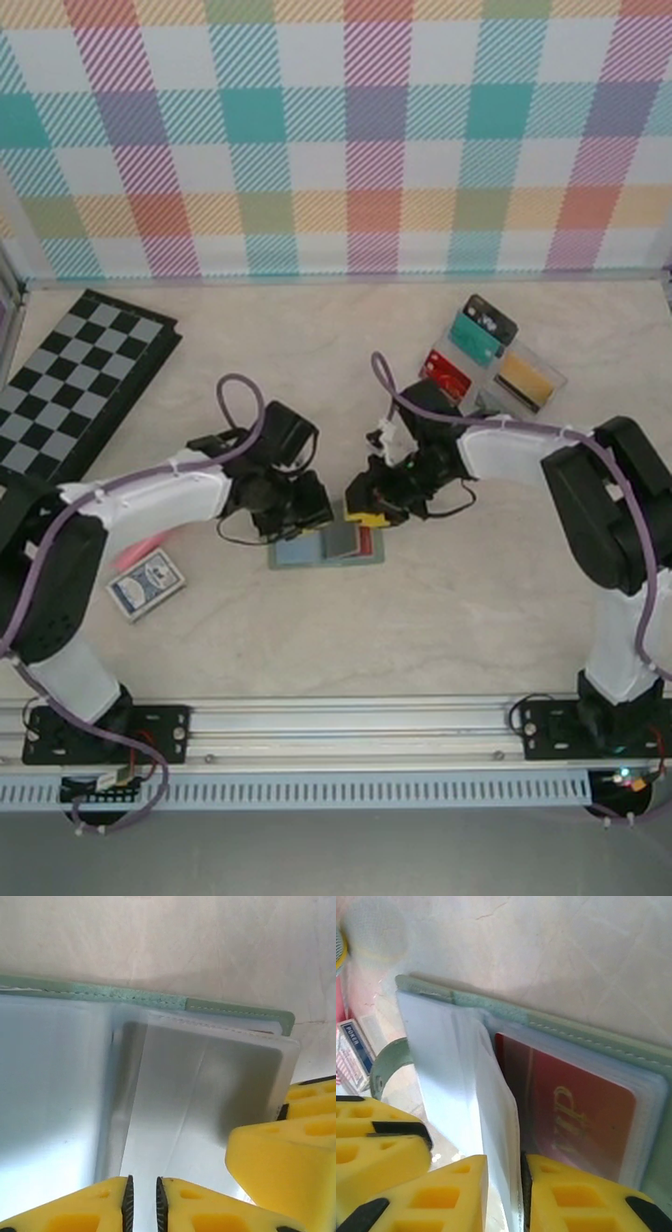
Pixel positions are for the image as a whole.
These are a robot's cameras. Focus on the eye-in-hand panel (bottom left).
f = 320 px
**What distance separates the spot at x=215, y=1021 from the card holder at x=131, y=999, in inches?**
~1.5 in

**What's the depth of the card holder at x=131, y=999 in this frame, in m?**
~0.108 m

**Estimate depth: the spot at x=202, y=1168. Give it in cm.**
~12.7 cm

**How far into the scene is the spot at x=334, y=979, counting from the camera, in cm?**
~16.2 cm

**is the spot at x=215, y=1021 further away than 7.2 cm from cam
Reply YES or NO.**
YES

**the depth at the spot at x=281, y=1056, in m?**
~0.108 m

